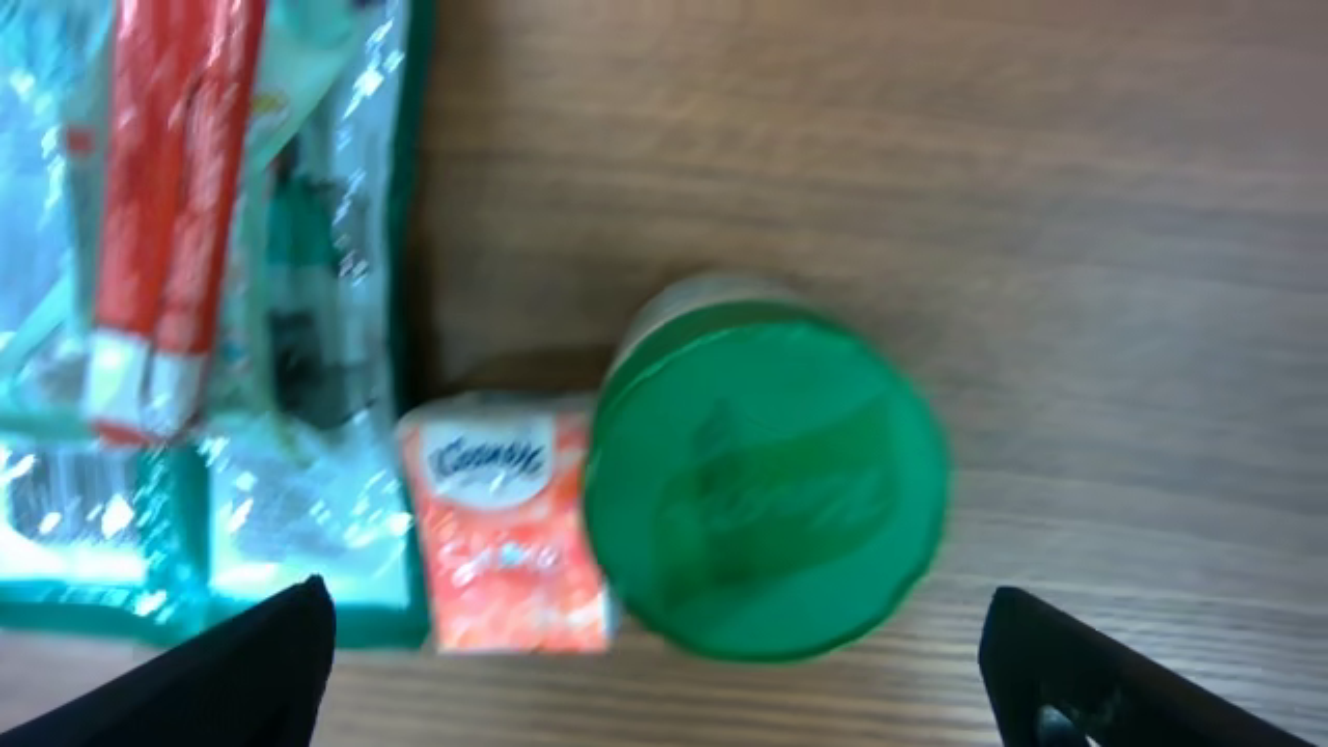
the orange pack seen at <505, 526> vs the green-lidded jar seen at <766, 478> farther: the orange pack
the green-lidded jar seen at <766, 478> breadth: 6.6 cm
